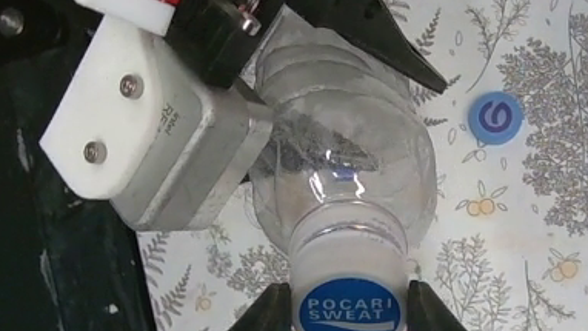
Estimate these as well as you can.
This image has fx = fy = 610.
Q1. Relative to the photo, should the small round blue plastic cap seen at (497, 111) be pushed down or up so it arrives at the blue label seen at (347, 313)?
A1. Down

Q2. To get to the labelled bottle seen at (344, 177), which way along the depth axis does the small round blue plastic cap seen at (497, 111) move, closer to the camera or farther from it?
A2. Closer

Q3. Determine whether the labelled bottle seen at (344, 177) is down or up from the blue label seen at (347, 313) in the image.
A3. Up

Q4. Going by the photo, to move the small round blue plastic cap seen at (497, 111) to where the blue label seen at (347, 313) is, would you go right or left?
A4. Left

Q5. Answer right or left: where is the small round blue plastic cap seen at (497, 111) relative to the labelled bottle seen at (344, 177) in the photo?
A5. Right

